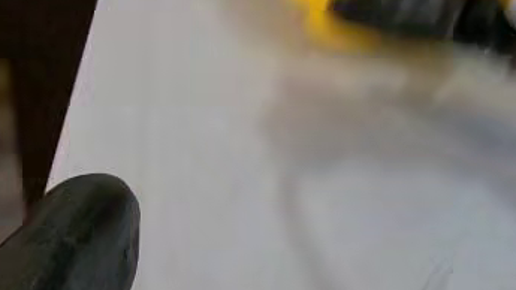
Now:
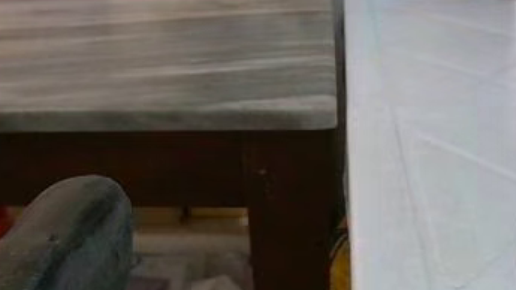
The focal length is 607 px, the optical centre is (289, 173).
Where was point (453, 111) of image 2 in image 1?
out of view
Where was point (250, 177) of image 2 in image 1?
[7, 28]
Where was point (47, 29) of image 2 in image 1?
out of view
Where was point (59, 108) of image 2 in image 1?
out of view
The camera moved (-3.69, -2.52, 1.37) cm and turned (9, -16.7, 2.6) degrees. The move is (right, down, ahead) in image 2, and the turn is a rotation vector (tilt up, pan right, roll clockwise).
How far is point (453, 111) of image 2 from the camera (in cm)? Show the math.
In image 1: out of view, so can't triangulate
Depth ≈ 37.7 cm
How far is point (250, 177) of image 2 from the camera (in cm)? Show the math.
In image 1: (7, 28)
Lens distortion: small
Without the rotation = (7, 28) rotated by (-9, 16.7, -2.6) degrees = (202, 142)
Parallax in x = 202 - 250 = -48 px
Pixels from centre = 202 - 289 = -87 px
Depth = (focal length · move right - pixels from centre · move ahead) / parallax = (607 · (-3.69) - (-87) · 1.37) / (-48) = (-2239.83 - (-119.19)) / (-48) = -2120.64 / (-48) = 44.2 cm
